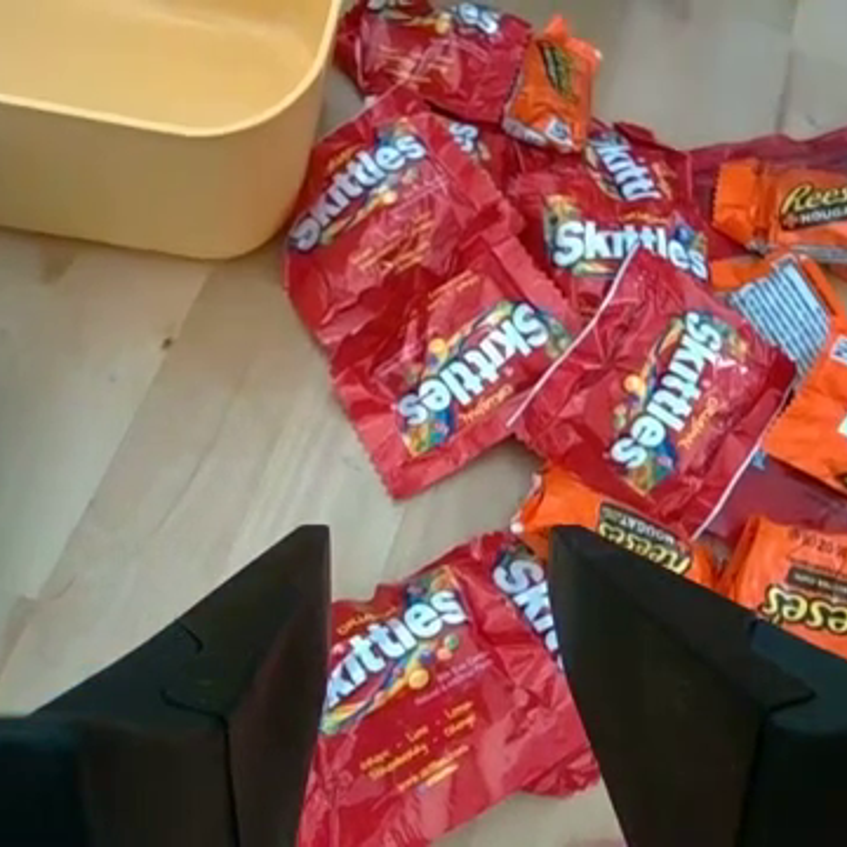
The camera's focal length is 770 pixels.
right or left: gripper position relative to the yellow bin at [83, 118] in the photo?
right
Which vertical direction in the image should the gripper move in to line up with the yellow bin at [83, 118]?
up
